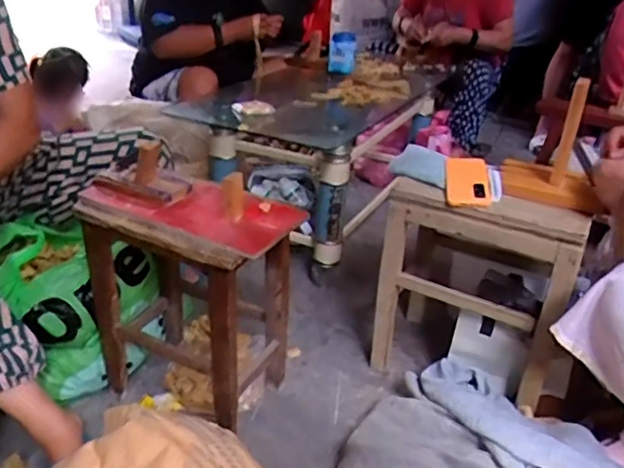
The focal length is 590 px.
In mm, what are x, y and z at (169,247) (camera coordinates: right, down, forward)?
(-228, 21, 938)

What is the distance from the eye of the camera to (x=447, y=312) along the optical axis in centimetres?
127.1

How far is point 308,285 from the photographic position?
1545 millimetres

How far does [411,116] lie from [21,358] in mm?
1271

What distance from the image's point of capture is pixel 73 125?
1974mm

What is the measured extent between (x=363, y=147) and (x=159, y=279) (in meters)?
1.025

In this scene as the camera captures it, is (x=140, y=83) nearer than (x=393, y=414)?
No

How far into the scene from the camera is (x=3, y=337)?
3.259 feet

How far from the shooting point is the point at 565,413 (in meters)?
1.179

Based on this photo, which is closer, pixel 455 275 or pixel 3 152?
pixel 3 152

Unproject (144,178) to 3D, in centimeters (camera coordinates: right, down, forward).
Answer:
(-29.8, -9.8, 104.2)

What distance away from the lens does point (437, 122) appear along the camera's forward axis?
1922mm

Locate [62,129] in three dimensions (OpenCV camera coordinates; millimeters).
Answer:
(-850, -357, 1993)

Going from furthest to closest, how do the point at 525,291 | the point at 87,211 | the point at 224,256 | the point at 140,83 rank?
the point at 140,83
the point at 525,291
the point at 87,211
the point at 224,256

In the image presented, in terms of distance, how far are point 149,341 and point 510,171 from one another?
2.449ft

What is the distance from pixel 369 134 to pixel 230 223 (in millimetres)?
1063

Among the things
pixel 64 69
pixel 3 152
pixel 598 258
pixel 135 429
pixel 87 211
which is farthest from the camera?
pixel 64 69

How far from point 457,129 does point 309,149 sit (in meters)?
0.773

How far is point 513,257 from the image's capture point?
127.1 centimetres

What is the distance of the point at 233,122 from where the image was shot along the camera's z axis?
150.6 cm

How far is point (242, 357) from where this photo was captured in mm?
1368

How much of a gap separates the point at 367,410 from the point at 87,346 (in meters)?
0.571

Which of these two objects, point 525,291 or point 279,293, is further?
point 525,291
